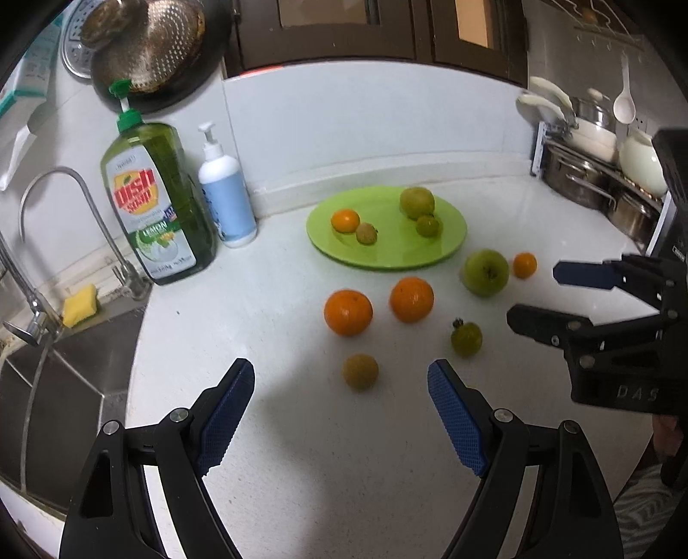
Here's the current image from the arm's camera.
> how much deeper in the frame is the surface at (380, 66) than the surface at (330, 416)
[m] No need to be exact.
0.13
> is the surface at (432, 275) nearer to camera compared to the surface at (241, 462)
no
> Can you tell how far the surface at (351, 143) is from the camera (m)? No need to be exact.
0.40
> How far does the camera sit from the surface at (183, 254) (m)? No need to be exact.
0.30
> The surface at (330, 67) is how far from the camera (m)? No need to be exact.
0.30
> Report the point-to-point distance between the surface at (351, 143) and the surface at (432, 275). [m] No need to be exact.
0.28
